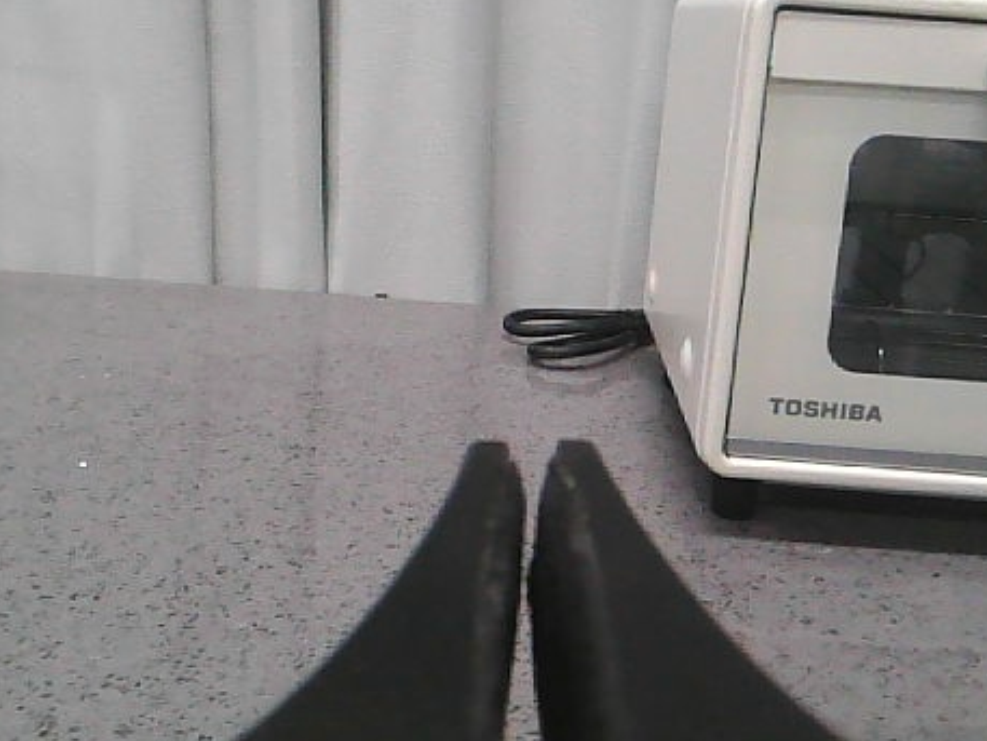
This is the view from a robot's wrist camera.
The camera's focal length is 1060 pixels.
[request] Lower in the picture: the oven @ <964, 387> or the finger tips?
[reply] The finger tips.
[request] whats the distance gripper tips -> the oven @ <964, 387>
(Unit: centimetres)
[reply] 31.5 cm.
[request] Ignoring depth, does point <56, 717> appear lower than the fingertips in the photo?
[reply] Yes.
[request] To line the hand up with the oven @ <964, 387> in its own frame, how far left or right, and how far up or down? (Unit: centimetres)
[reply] Right: 16.0 cm; down: 12.3 cm.
